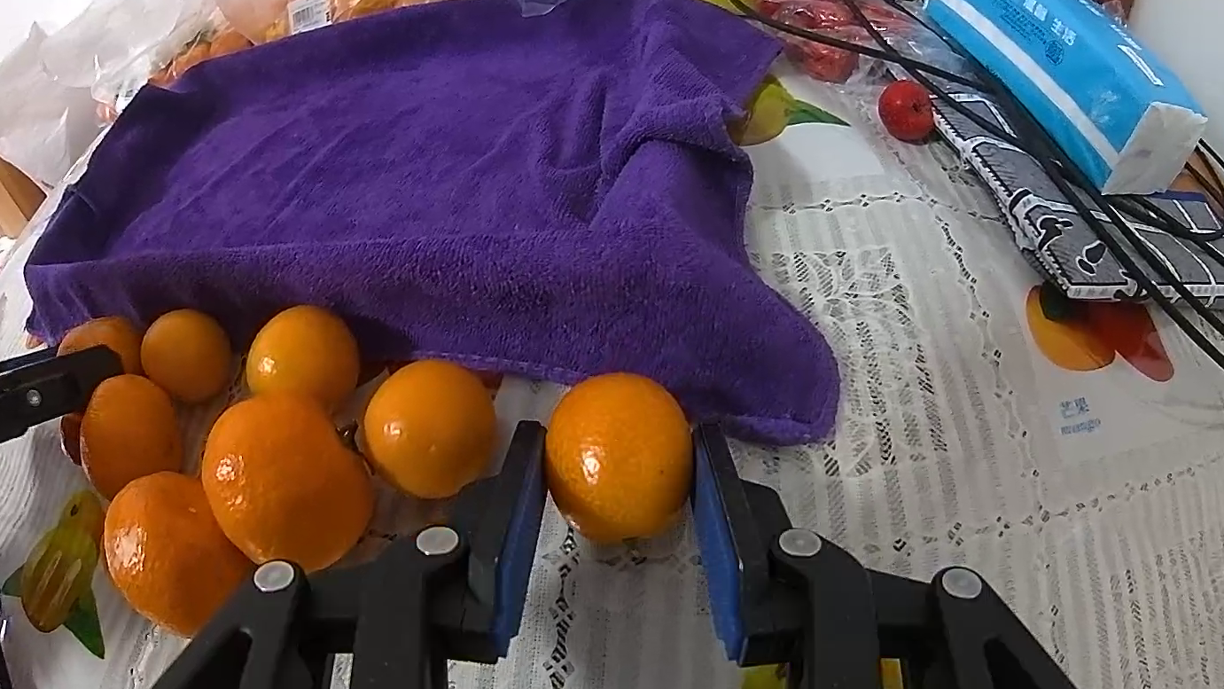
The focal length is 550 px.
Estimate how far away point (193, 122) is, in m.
0.269
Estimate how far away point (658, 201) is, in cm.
13.4
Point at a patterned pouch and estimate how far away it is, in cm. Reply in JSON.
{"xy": [1078, 239], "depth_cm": 14.2}
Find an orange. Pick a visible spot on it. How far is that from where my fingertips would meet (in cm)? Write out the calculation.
Where the fingertips would meet: pixel (623, 450), depth ≈ 12.9 cm
Orange: pixel (619, 454), depth ≈ 10.2 cm
Forward = object depth − fingertip depth = 10.2 − 12.9 = -2.7 cm
Right of the fingertips ≈ -0.1 cm
Down from the fingertips ≈ -0.7 cm
Distance = √(forward² + right² + down²) = √((-2.7)² + (-0.1)² + (-0.7)²) = 2.8 cm
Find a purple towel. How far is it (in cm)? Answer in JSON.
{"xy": [448, 195], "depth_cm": 19.7}
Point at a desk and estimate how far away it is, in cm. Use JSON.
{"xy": [1008, 405], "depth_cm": 12.7}
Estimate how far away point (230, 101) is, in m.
0.285
